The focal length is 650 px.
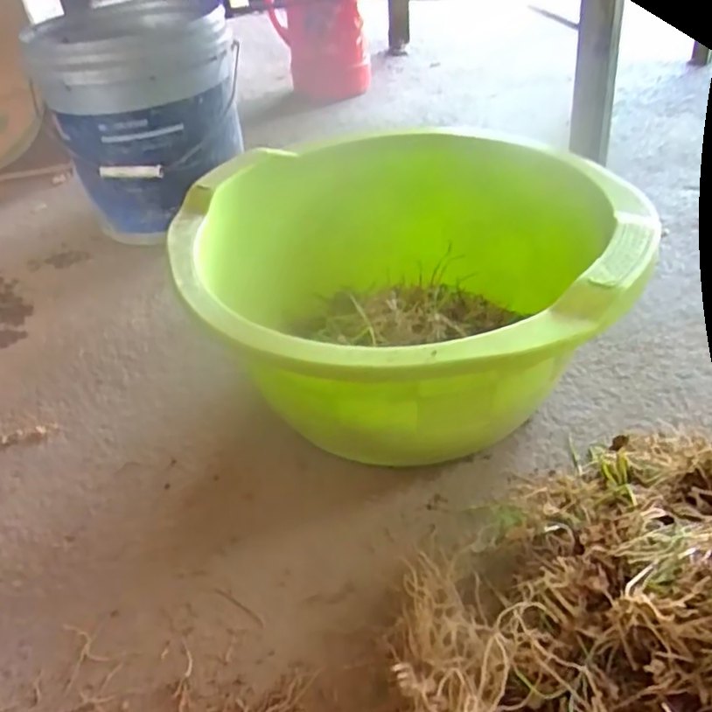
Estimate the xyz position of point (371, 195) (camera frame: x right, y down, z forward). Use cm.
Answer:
(1.6, -16.8, 67.5)

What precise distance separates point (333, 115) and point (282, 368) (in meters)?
1.020

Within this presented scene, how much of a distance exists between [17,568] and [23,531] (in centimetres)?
4.0

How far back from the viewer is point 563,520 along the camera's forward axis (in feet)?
1.402

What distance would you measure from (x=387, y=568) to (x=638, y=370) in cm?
31.3

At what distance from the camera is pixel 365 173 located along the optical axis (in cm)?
66.6

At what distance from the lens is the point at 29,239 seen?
0.972 metres

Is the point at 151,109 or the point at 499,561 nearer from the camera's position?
the point at 499,561

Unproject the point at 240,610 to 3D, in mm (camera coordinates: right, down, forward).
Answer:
(-81, 180, 454)

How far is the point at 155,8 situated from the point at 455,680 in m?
0.989

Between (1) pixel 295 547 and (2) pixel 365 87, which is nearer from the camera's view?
(1) pixel 295 547

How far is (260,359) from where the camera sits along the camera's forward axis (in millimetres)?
431

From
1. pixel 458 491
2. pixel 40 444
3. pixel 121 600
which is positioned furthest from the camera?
pixel 40 444

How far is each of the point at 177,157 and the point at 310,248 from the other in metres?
0.289

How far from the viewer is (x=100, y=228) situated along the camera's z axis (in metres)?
0.938

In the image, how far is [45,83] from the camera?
0.781 meters

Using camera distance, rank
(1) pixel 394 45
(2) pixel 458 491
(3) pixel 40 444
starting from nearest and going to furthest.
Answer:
(2) pixel 458 491 → (3) pixel 40 444 → (1) pixel 394 45

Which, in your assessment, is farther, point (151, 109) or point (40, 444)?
point (151, 109)

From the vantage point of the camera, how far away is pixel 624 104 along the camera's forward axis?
117.1 cm

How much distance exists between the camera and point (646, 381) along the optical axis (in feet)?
1.948

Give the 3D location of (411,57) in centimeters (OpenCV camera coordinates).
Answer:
(13.9, -74.9, 161.9)

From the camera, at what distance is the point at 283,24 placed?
4.206ft

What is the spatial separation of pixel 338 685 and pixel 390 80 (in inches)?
53.29
